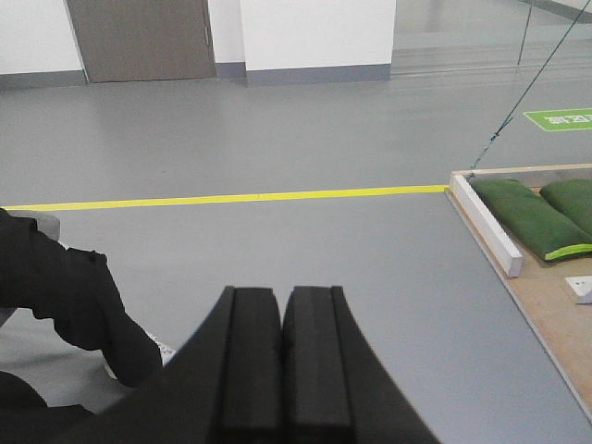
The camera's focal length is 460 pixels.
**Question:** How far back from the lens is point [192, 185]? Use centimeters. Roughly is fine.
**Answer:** roughly 200 centimeters

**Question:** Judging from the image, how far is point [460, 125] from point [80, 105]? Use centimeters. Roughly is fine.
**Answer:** roughly 230 centimeters

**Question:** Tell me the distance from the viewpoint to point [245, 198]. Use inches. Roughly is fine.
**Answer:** roughly 74 inches

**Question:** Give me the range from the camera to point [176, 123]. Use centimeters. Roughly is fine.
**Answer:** roughly 261 centimeters

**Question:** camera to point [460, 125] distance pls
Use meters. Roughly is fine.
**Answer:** roughly 2.37 meters

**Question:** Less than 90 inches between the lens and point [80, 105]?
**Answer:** no

